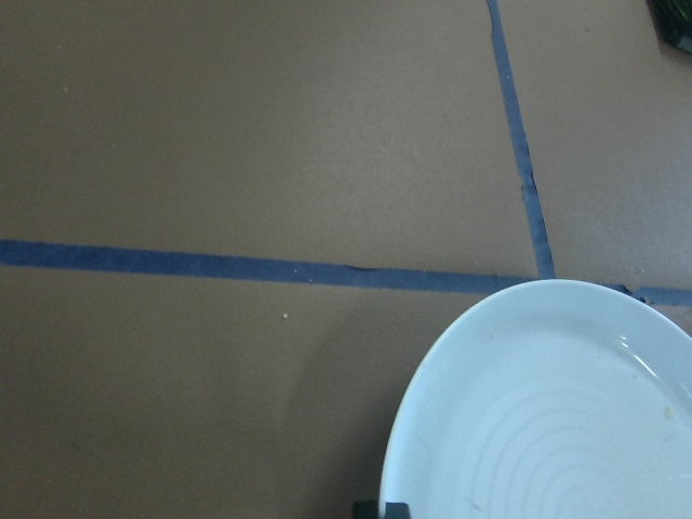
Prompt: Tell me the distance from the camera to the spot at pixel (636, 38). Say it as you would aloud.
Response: three hundred forty-two millimetres

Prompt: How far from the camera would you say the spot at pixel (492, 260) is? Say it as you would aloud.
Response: two hundred forty-three millimetres

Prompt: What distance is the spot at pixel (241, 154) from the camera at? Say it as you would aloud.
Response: two hundred twenty millimetres

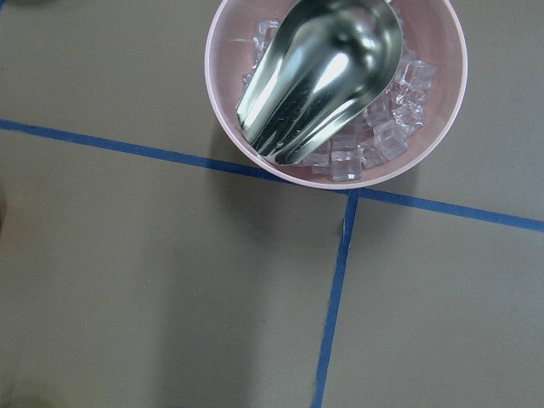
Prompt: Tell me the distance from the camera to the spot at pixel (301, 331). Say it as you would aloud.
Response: three hundred seventy millimetres

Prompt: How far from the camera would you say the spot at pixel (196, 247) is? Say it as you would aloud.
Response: three hundred eighty-two millimetres

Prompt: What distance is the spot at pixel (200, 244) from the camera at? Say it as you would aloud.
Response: three hundred eighty-two millimetres

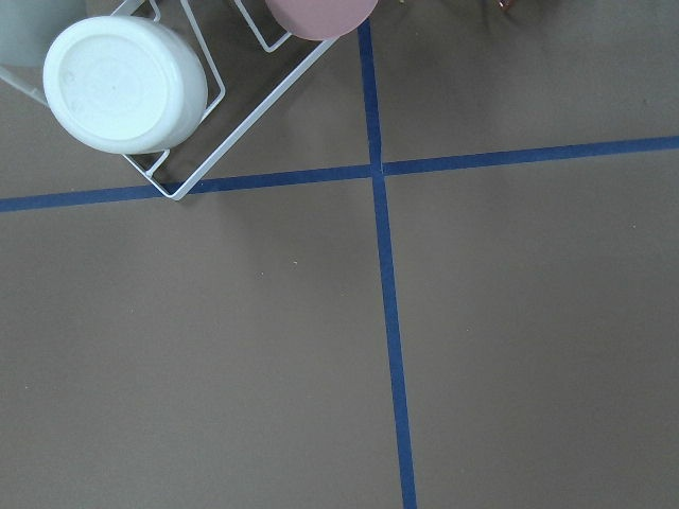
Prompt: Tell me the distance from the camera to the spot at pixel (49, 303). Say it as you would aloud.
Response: three hundred sixty-eight millimetres

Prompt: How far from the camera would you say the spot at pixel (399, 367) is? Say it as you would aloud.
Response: three hundred sixty-six millimetres

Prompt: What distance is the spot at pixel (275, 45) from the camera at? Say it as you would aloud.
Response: three hundred sixty-five millimetres

